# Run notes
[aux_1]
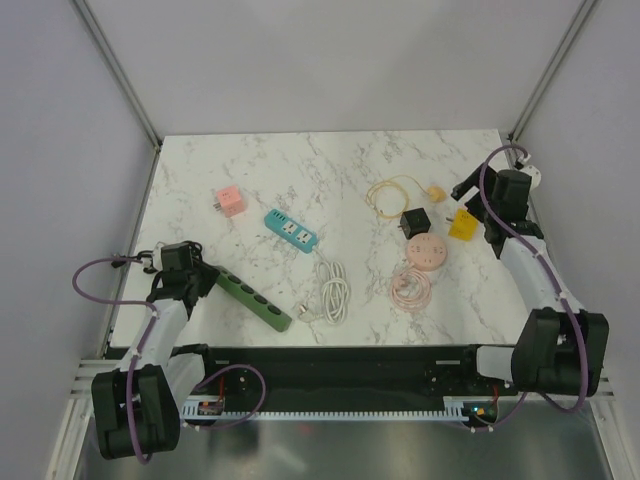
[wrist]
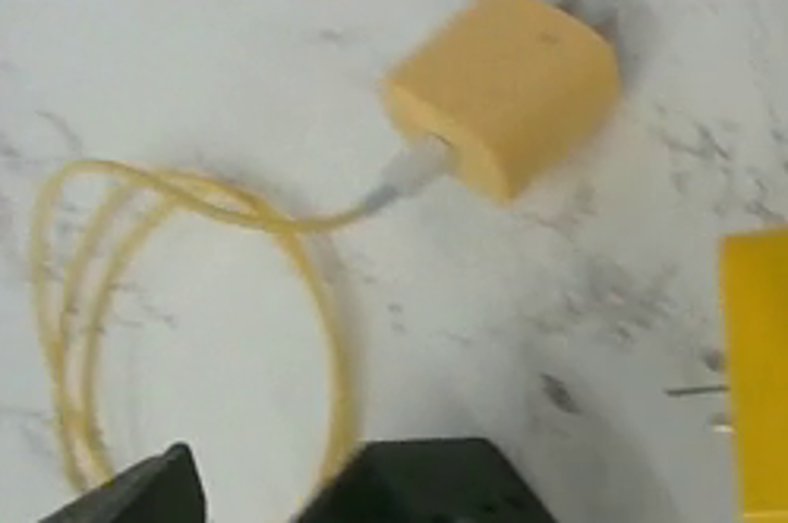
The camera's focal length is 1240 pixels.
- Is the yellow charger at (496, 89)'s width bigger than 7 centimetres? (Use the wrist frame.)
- no
